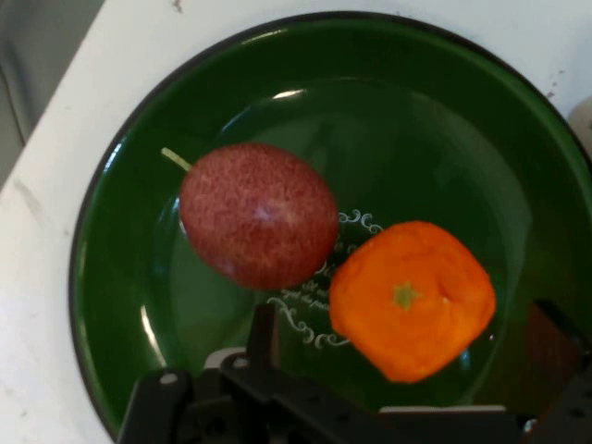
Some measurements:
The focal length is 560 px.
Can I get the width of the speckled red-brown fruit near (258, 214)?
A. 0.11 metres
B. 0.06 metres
B

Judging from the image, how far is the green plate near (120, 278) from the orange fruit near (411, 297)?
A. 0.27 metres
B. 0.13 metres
B

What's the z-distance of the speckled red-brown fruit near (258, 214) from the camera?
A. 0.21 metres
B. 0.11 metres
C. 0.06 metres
A

